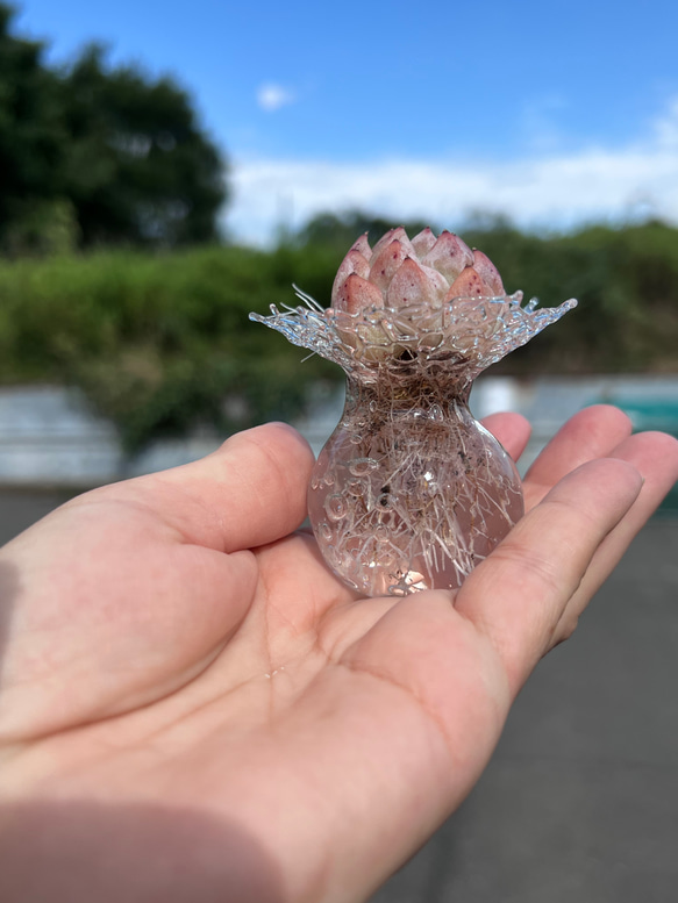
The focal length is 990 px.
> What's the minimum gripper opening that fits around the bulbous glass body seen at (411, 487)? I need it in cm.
The bulbous glass body seen at (411, 487): about 5.0 centimeters.
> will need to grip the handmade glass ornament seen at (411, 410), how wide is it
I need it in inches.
Roughly 3.3 inches.
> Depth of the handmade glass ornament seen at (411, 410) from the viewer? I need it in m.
Looks like 0.229 meters.
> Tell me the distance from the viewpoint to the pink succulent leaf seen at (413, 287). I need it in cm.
21.5 centimeters or so.
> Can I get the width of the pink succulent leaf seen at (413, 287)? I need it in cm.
Close to 1.2 centimeters.
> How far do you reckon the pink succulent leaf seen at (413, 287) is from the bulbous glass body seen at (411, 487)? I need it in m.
0.046 meters
